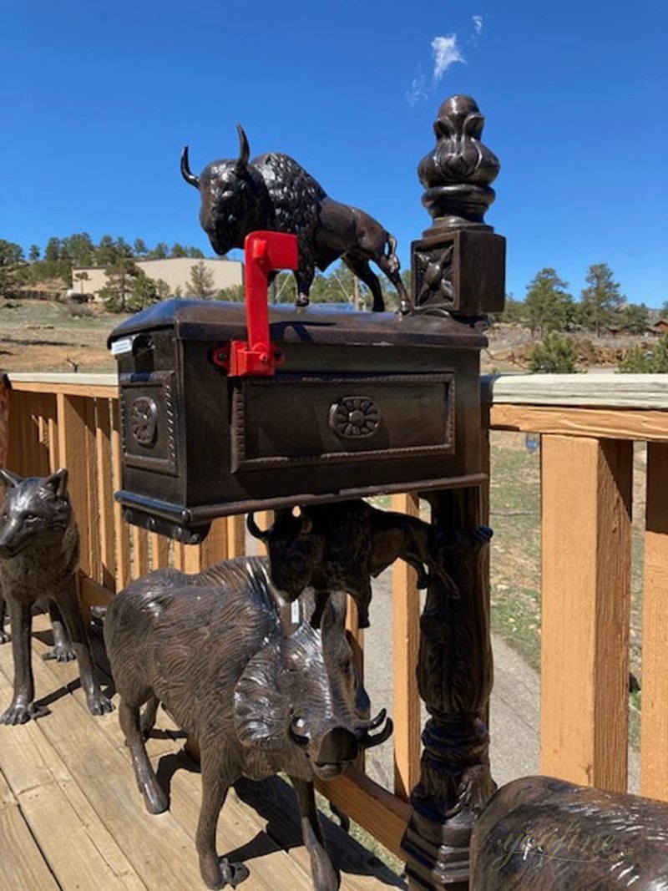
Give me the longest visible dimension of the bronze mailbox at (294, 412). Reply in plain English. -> The object referred to as the bronze mailbox at (294, 412) is roughly 0.483 metres long.
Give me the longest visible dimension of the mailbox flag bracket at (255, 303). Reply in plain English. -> The object referred to as the mailbox flag bracket at (255, 303) is roughly 0.188 metres long.
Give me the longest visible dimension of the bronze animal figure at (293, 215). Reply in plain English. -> The object referred to as the bronze animal figure at (293, 215) is roughly 0.380 metres long.
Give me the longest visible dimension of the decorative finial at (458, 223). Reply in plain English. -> The object referred to as the decorative finial at (458, 223) is roughly 0.345 metres long.
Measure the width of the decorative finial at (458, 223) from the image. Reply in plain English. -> The decorative finial at (458, 223) is roughly 0.111 metres across.
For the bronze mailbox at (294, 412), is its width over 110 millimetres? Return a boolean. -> true
